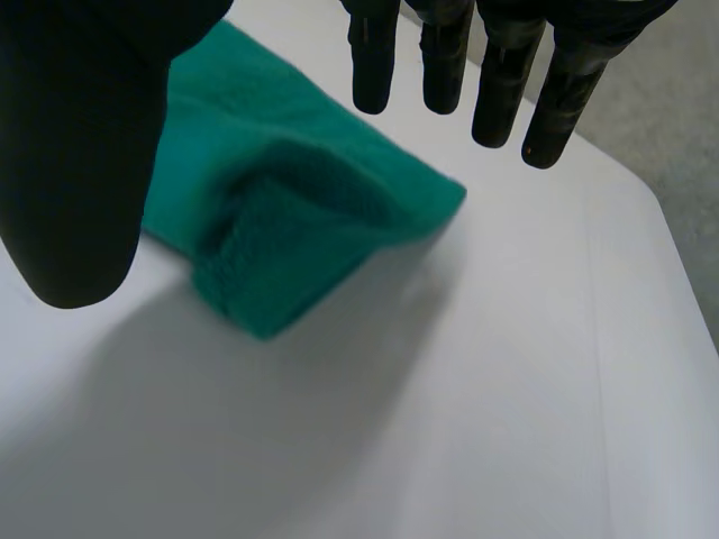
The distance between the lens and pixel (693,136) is 55 cm.
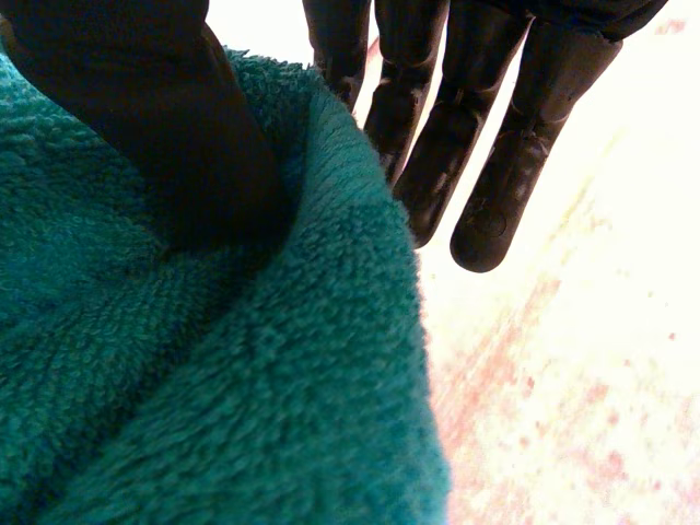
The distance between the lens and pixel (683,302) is 58 cm.
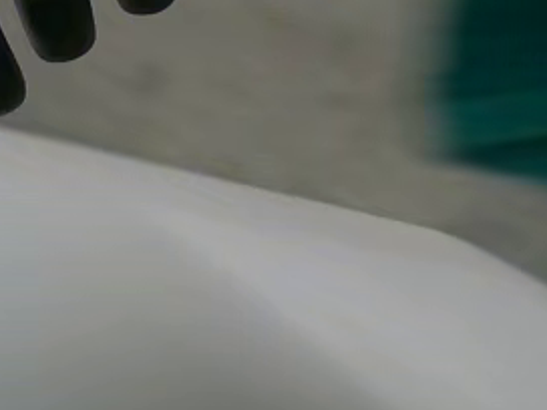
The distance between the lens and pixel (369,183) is 87 cm.
